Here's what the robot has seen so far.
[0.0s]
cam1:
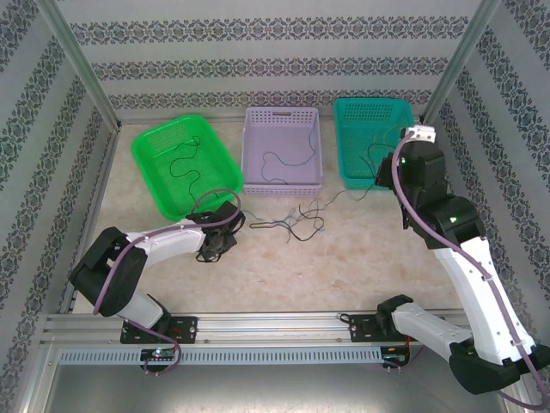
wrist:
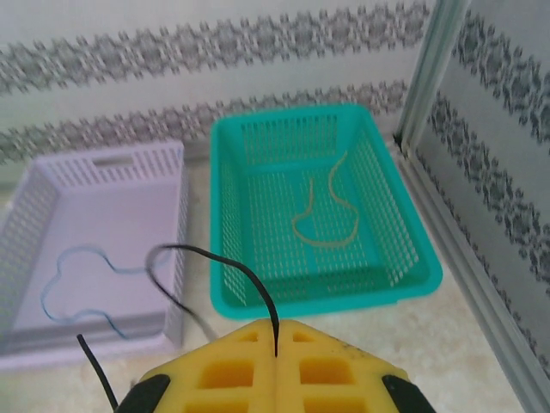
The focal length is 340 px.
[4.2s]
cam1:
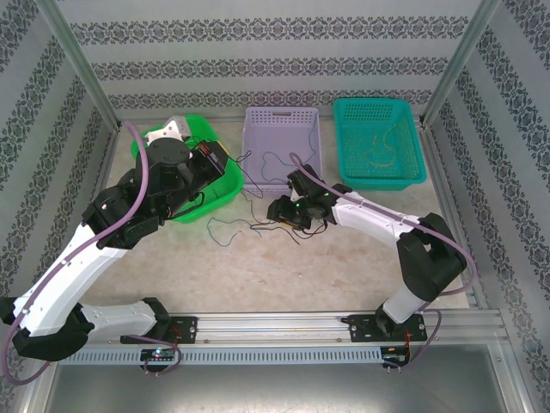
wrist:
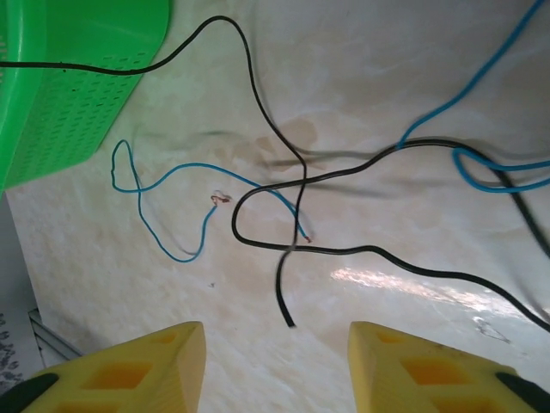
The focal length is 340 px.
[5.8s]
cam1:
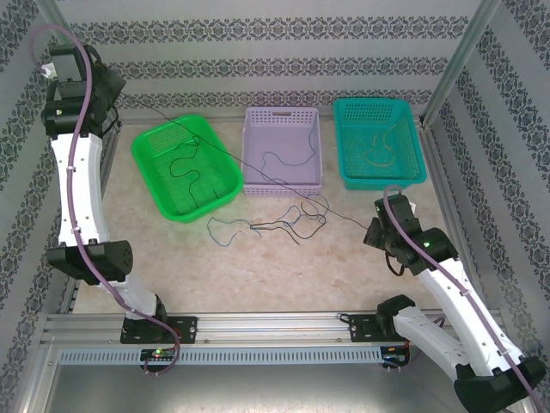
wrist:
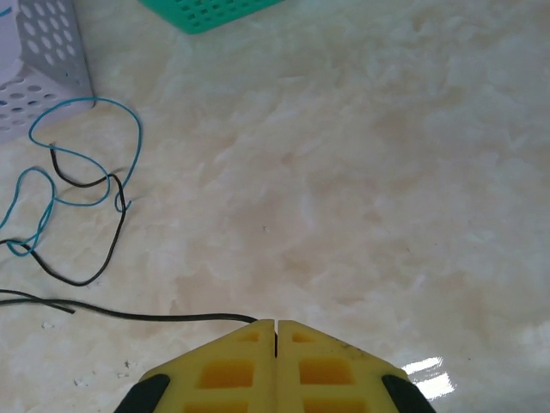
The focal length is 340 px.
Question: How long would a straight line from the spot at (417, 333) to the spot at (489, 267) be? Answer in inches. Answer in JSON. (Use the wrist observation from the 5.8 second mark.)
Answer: {"answer_in": 2.7}

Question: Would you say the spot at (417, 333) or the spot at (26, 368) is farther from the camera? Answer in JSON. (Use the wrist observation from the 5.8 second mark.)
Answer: {"answer": "spot at (26, 368)"}

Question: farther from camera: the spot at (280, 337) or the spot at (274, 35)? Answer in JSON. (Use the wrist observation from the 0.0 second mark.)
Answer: {"answer": "spot at (274, 35)"}

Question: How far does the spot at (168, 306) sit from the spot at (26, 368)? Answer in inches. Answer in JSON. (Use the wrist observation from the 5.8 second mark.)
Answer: {"answer_in": 5.3}

